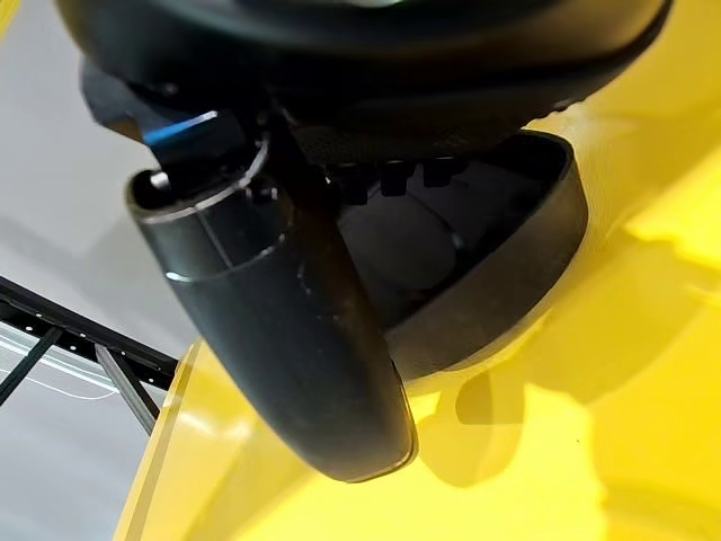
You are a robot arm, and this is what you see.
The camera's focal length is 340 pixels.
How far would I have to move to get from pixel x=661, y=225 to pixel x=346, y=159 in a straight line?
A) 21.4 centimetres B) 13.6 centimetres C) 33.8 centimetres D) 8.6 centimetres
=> B
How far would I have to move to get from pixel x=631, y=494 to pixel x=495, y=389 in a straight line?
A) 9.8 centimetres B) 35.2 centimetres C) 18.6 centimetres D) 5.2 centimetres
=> D
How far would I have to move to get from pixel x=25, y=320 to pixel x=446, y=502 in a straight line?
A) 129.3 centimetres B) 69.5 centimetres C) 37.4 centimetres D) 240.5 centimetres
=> B
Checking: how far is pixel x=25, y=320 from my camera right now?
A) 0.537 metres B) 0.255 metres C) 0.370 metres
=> A
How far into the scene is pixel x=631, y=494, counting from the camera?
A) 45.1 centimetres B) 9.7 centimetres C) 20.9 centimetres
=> B
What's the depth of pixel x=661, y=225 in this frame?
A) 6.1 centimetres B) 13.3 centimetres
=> B
